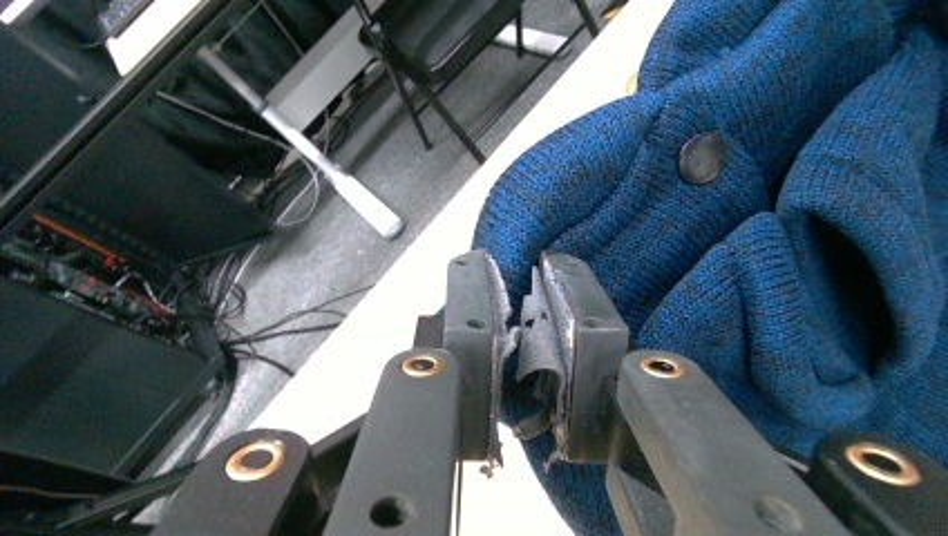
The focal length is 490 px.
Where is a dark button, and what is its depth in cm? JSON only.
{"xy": [703, 157], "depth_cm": 11.2}
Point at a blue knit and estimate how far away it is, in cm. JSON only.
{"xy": [785, 278], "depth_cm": 10.6}
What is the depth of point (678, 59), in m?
0.116
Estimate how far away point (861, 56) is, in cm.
11.6
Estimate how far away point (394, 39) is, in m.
1.081
